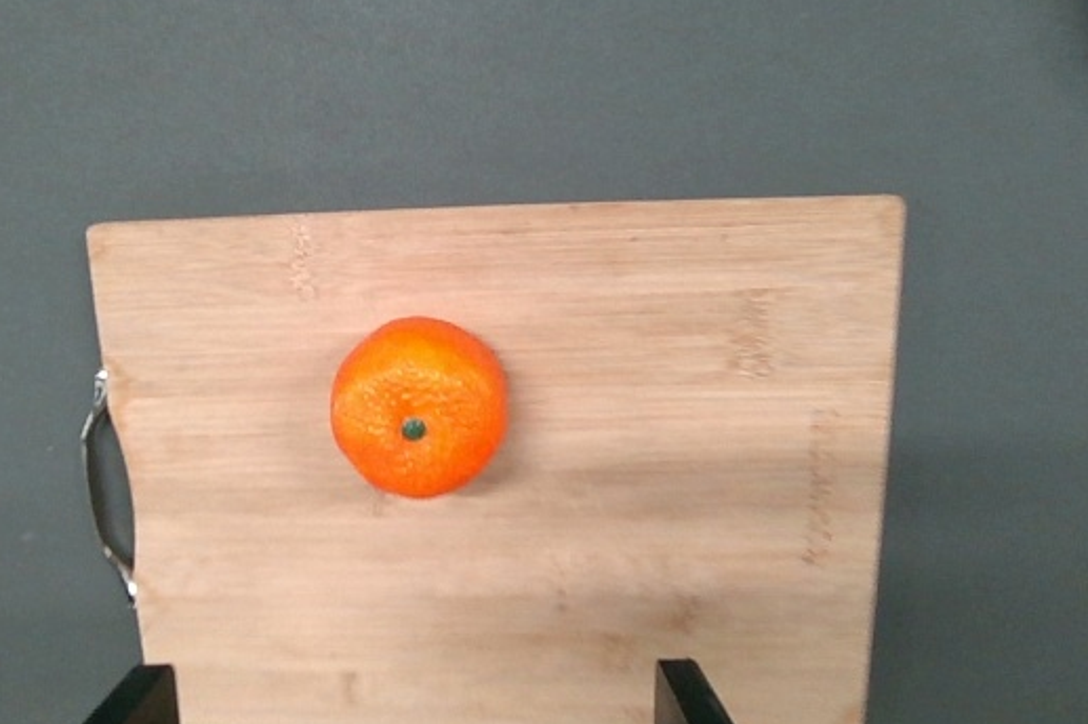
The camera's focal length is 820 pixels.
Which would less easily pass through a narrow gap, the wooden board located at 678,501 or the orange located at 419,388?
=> the wooden board
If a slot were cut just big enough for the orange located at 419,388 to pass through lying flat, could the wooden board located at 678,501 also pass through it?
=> no
